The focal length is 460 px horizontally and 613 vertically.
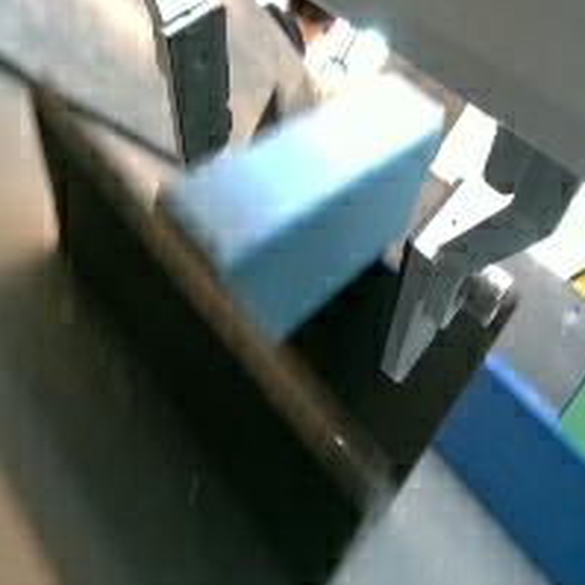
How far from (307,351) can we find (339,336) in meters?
0.01

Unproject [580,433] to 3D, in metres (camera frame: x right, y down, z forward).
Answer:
(0.165, 0.061, 0.265)

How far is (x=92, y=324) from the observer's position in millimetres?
131

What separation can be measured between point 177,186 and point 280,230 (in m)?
0.03

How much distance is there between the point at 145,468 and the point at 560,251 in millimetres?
1558

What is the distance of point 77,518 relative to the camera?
3.22 inches

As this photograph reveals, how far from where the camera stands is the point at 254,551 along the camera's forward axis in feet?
0.35

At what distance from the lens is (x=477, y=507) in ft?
0.82

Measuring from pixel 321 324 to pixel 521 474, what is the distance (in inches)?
5.69

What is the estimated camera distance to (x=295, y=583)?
109 millimetres

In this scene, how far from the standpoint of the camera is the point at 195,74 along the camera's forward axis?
0.15m

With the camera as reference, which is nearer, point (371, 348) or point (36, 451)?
point (36, 451)

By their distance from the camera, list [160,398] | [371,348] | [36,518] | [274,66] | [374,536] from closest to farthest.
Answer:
1. [36,518]
2. [160,398]
3. [374,536]
4. [371,348]
5. [274,66]

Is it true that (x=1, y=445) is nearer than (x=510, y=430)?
Yes

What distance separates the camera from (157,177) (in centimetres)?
30.8

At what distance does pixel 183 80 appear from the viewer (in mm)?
147

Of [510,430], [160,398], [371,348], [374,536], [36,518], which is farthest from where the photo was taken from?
[510,430]

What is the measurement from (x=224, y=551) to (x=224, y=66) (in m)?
0.12

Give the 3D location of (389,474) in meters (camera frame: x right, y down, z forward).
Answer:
(0.037, 0.052, 0.172)

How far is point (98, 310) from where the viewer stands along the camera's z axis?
139 millimetres

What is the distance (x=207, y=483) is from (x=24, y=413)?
0.04 meters

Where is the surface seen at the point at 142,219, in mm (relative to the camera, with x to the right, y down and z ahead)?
(-34, -12, 102)
